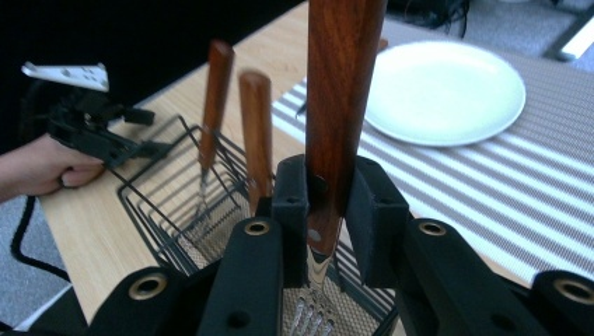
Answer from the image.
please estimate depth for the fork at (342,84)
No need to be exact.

73 millimetres from the camera.

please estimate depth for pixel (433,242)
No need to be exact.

66 millimetres from the camera.

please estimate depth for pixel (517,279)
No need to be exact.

254 millimetres from the camera.

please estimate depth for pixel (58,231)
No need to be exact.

378 millimetres from the camera.

